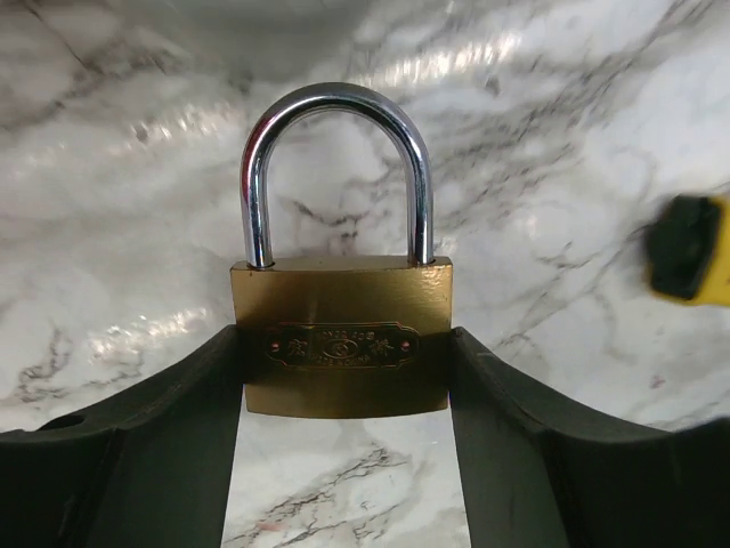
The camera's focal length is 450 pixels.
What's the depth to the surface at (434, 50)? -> 0.172 m
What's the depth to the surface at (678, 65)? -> 0.192 m
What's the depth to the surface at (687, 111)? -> 0.199 m
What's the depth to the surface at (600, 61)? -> 0.185 m
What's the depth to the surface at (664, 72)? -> 0.192 m
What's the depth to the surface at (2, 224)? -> 0.163 m
